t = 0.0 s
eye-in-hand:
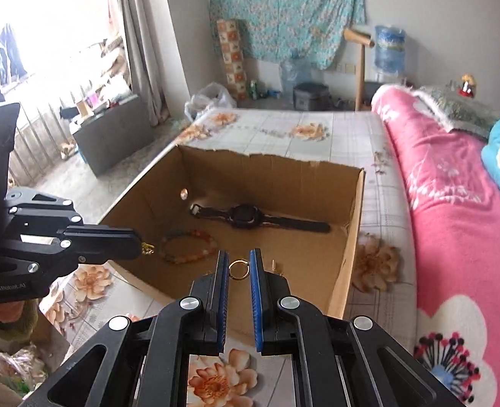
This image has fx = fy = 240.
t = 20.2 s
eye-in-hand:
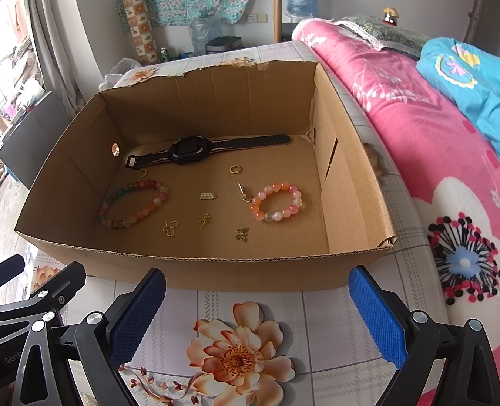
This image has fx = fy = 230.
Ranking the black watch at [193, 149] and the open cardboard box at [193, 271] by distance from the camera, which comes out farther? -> The black watch
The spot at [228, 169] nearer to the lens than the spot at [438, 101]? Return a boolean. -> True
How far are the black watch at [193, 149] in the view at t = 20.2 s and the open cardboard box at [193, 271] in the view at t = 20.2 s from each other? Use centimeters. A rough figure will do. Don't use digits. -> Nineteen centimetres
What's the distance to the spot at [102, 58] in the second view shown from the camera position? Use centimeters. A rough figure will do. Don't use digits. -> One hundred nineteen centimetres
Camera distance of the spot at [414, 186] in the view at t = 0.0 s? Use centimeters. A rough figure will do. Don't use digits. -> Thirty-six centimetres
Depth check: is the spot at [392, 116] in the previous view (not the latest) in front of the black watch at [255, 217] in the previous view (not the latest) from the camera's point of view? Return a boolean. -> False
